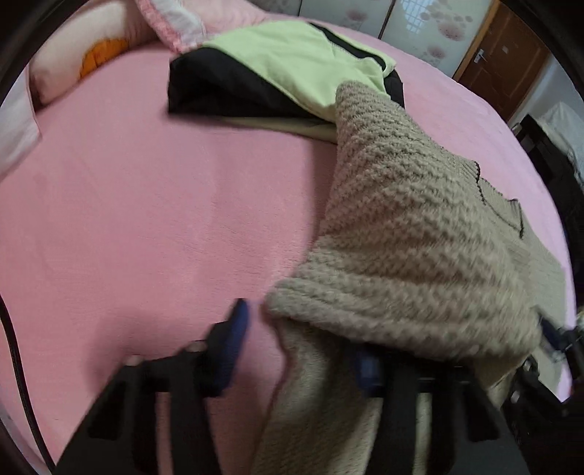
I'm trying to tell which is farther from the camera, the spot at pixel (142, 184) or the spot at pixel (381, 213). Tell me briefly. -> I'd go with the spot at pixel (142, 184).
Does the spot at pixel (263, 261) lie farther from the camera than the spot at pixel (239, 375)? -> Yep
Give me the range from the camera to the spot at pixel (229, 346). Tell me briefly. -> 8.0 cm, roughly.
Is the spot at pixel (112, 157) less than 8.2 cm away from where the picture was taken? -> Nope
Depth to the spot at pixel (368, 64), please. Tell me briefly. -> Roughly 19.6 cm from the viewpoint.
Please give distance of the spot at pixel (239, 375) from the spot at pixel (142, 184). Tell me briefly. -> About 15.0 cm apart.
How far does the spot at pixel (263, 261) sit from the spot at pixel (381, 213)? Tell me briefly. -> About 7.3 cm apart.
